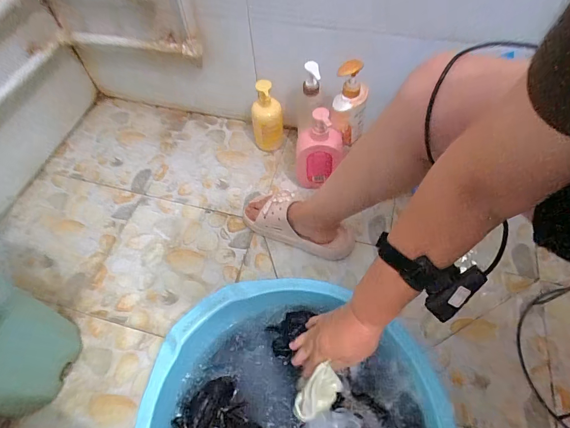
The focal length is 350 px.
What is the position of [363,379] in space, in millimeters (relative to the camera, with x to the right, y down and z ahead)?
(113, 238, 496)

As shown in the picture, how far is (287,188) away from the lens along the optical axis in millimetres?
873

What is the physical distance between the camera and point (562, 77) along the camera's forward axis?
0.252 meters

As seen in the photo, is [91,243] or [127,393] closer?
[127,393]

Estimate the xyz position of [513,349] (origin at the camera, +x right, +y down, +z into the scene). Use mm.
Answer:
(420, 248, 635)

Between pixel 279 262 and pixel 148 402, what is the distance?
37.1cm

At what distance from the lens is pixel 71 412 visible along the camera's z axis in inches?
23.67

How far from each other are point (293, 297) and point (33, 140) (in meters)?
0.827

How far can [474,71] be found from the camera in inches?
15.18

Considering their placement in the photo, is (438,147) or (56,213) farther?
(56,213)

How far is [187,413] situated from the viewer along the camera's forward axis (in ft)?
1.643

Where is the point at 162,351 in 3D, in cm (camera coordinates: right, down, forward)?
(-17.7, 19.9, 50.0)

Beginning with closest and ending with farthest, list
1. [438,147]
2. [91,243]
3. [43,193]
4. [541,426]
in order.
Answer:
[438,147] < [541,426] < [91,243] < [43,193]

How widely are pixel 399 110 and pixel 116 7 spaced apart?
2.317ft

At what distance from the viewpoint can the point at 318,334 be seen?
43.7 centimetres

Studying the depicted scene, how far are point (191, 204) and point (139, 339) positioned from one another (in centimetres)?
32.2

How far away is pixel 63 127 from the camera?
0.954 metres

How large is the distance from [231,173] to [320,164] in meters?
0.251

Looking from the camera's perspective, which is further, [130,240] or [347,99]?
[130,240]

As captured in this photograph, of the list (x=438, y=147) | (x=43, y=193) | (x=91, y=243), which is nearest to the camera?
(x=438, y=147)

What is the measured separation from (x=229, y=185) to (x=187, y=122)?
0.889 feet

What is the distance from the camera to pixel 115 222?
825mm

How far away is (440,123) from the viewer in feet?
1.362
